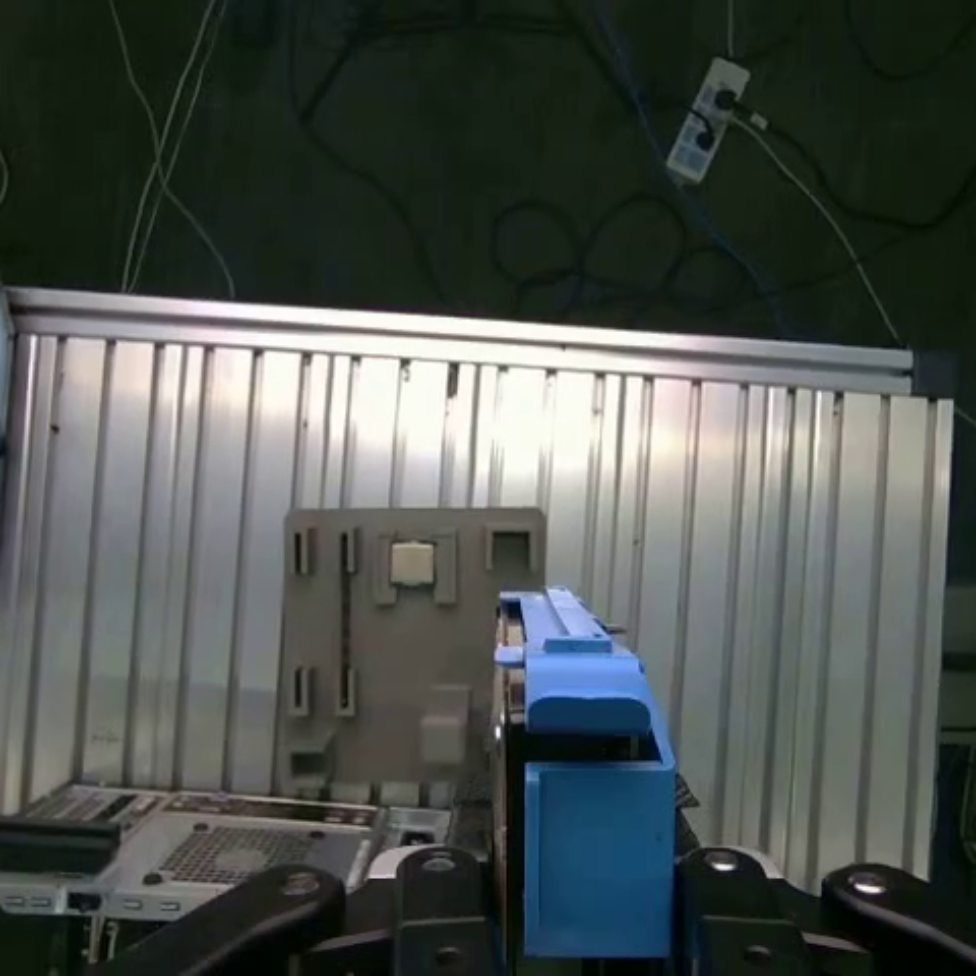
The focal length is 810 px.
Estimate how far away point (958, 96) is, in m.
1.524
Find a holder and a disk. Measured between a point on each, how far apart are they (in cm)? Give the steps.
Holder: pixel (356, 649), depth ≈ 64.1 cm
Disk: pixel (578, 814), depth ≈ 11.6 cm
Difference in the image plane ≈ 15.3 cm
Depth difference = 64.1 − 11.6 = 52.5 cm
Total distance = √(difference in the image plane² + depth difference²) = √(15.3² + 52.5²) = 54.7 cm
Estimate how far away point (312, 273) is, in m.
1.497
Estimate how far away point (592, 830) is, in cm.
11.6
